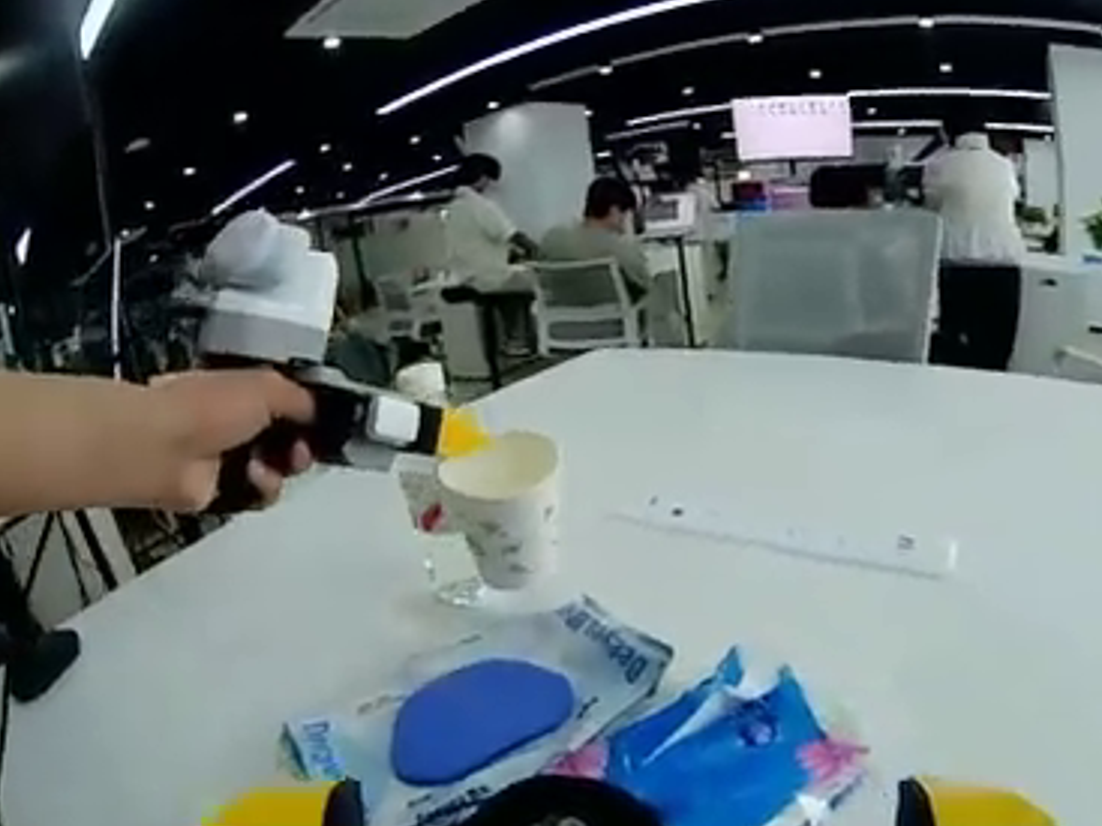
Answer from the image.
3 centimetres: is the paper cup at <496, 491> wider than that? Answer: yep
